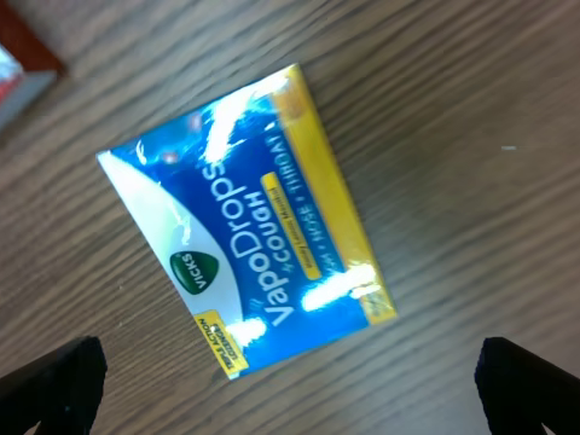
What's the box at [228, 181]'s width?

approx. 79 mm

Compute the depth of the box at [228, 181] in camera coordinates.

approx. 147 mm

